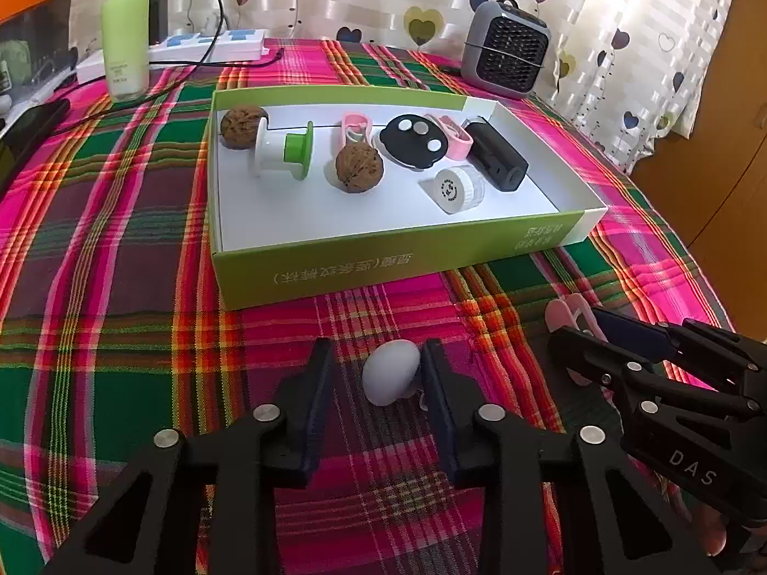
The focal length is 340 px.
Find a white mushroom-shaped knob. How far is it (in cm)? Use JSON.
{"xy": [390, 372], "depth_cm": 10.8}
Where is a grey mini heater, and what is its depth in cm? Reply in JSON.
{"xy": [506, 48], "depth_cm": 36.0}
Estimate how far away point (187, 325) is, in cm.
12.1
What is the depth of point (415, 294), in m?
0.157
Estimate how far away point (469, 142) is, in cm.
23.6
